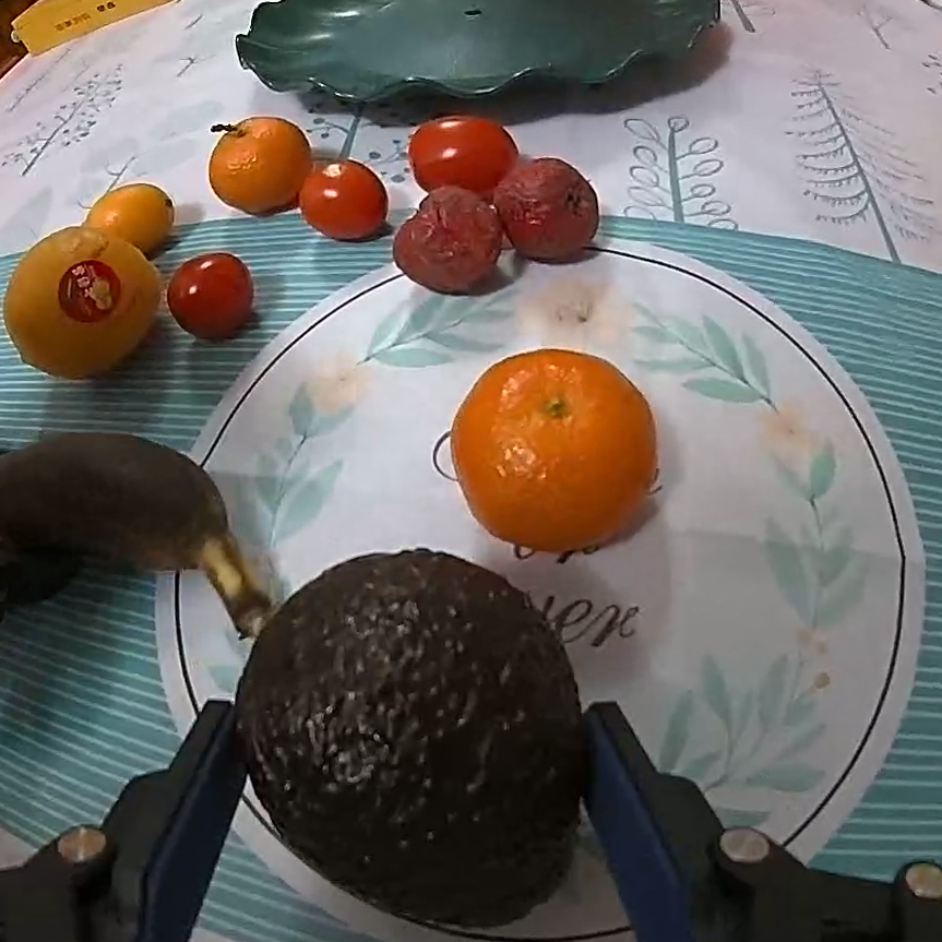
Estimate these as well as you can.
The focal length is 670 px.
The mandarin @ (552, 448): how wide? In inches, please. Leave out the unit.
1.8
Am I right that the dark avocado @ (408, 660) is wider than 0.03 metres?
Yes
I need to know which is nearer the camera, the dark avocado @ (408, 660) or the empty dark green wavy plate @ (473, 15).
dark avocado
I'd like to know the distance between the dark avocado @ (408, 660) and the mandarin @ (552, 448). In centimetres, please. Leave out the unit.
5.6
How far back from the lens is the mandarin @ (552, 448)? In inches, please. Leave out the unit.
5.1
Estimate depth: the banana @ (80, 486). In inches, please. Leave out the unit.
6.3
